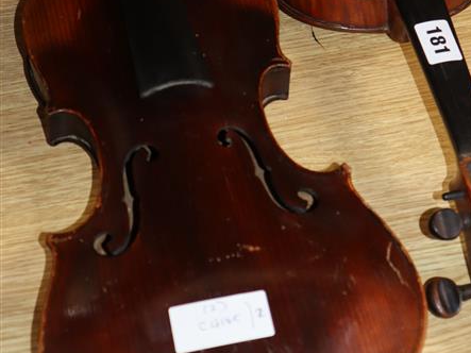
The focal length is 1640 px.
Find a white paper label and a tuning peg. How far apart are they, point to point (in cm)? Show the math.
White paper label: at (220, 321), depth ~ 94.4 cm
Tuning peg: at (459, 222), depth ~ 100.5 cm
Difference in the image plane ~ 15.3 cm
Depth difference = 100.5 - 94.4 = 6.1 cm
Distance = sqrt(difference in the image plane**2 + depth difference**2) = sqrt(15.3**2 + 6.1**2) = 16.5 cm
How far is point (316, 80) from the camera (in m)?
1.203
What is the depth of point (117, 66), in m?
1.069
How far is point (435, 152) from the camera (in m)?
1.164
